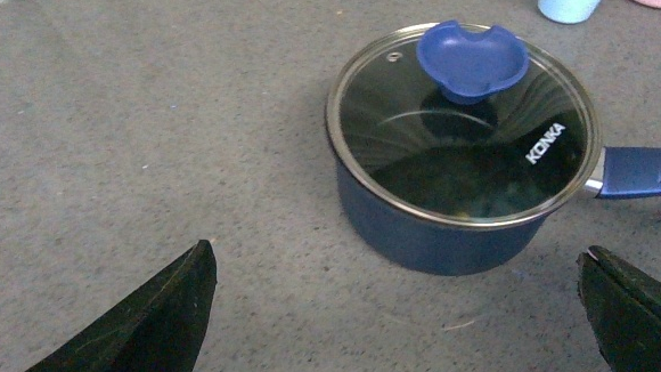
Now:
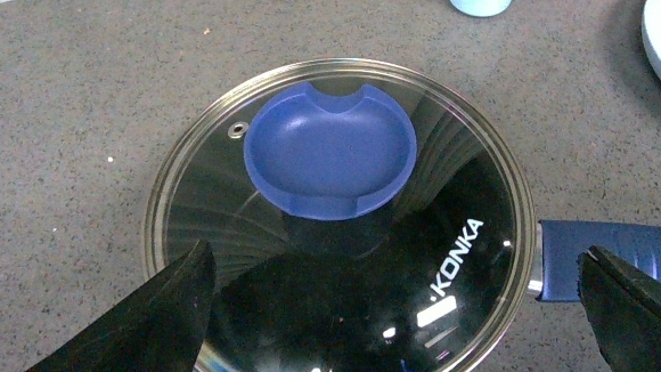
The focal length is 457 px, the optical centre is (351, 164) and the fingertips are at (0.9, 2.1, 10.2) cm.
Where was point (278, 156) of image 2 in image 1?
[437, 59]
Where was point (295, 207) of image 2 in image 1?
[450, 83]
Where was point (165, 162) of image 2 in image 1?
[336, 76]
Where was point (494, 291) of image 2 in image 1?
[569, 171]
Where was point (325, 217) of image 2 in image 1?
[468, 92]
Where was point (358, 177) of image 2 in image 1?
[490, 74]
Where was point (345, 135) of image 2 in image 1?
[481, 53]
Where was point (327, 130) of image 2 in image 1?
[469, 49]
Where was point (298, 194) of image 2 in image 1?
[451, 78]
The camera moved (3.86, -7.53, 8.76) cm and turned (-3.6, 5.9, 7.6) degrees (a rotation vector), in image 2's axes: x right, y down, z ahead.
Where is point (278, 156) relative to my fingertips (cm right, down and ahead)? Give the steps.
Match in image 1: (437, 59)
Lens distortion: small
Corrected for the turn = (437, 59) rotated by (3.6, -5.9, -7.6) degrees = (374, 22)
Shift in y = 22 - 156 = -134 px
Pixels from centre = 22 - 164 = -142 px
Depth = (focal length * move down - pixels from centre * move ahead) / shift = (457 * (-7.53) - (-142) * 8.76) / (-134) = (-3441.21 - (-1243.92)) / (-134) = -2197.29 / (-134) = 16.4 cm
Right of the camera = (x - centre x) * depth / focal length = (278 - 351) * 16.4 / 457 = -2.6 cm
Down from the camera = (y - centre y) * depth / focal length = (156 - 164) * 16.4 / 457 = -0.3 cm
Offset = (right, down, depth) - fingertips = (-2.6, -0.3, 16.4) - (0.9, 2.1, 10.2) = (-3.5, -2.4, 6.2) cm
Between the fingers? no
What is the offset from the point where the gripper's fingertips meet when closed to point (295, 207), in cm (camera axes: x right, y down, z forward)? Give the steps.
Match in image 1: (450, 83)
Lens distortion: small
Corrected for the turn = (450, 83) rotated by (3.6, -5.9, -7.6) degrees = (389, 45)
Shift in y = 45 - 207 = -162 px
Pixels from centre = 45 - 164 = -119 px
Depth = (focal length * move down - pixels from centre * move ahead) / shift = (457 * (-7.53) - (-119) * 8.76) / (-162) = (-3441.21 - (-1042.44)) / (-162) = -2398.77 / (-162) = 14.8 cm
Right of the camera = (x - centre x) * depth / focal length = (295 - 351) * 14.8 / 457 = -1.8 cm
Down from the camera = (y - centre y) * depth / focal length = (207 - 164) * 14.8 / 457 = 1.4 cm
Offset = (right, down, depth) - fingertips = (-1.8, 1.4, 14.8) - (0.9, 2.1, 10.2) = (-2.7, -0.7, 4.6) cm
Between the fingers? no
